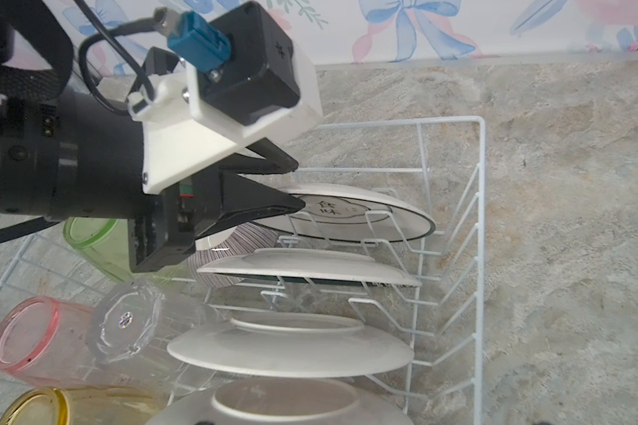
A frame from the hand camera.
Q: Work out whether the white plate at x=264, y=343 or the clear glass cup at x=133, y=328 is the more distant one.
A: The clear glass cup is further.
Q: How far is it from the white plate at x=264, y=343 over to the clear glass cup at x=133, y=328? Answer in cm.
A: Just about 14.7 cm.
